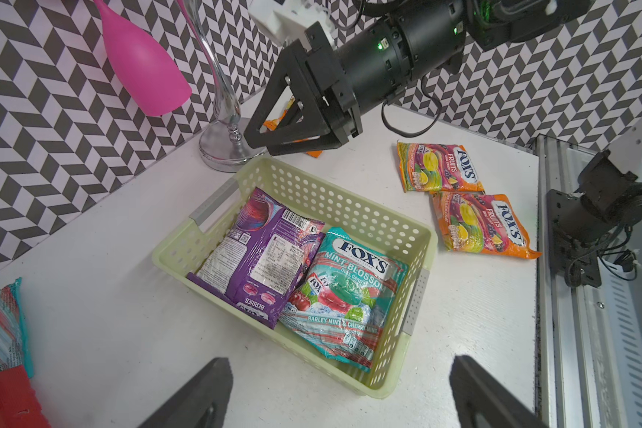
how far sideways is the basket seen at (378, 227) from the tool tip
Roughly is fine.

Right by 8 centimeters.

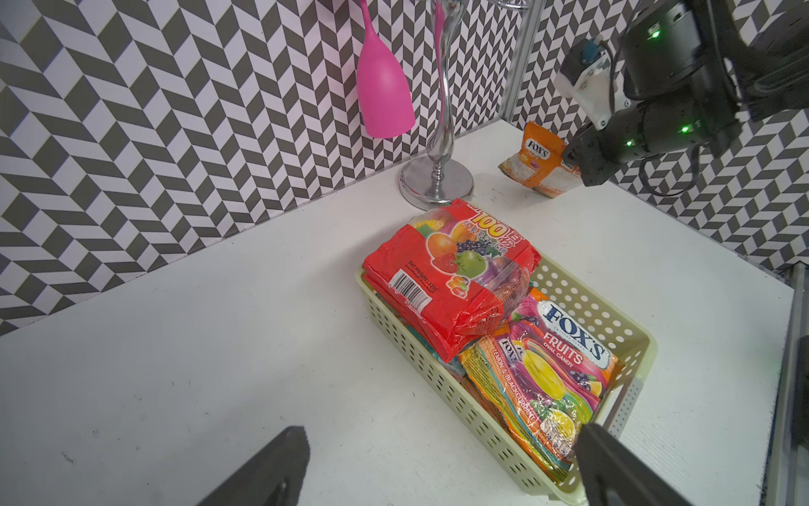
how far sideways is the red candy bag seen at (451, 271) from the tool tip
Roughly is fine.

Right by 3 centimeters.

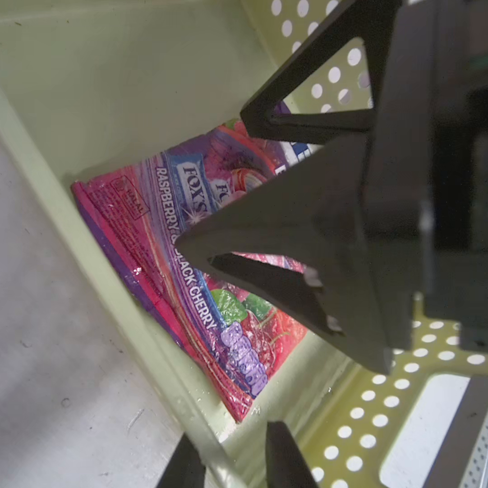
how far sideways is the basket seen at (106, 63) from the tool tip
Roughly is fine.

Left by 6 centimeters.

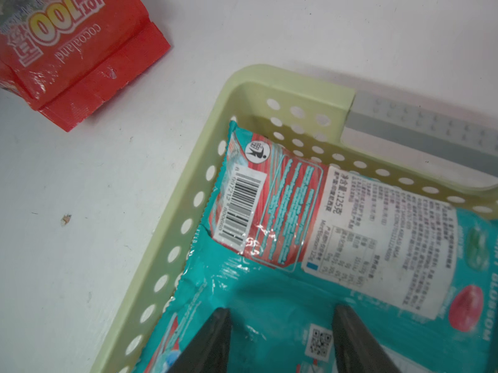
how far sideways is the pale green basket seen at (260, 95) from the tool tip
Roughly is fine.

Left by 1 centimeter.

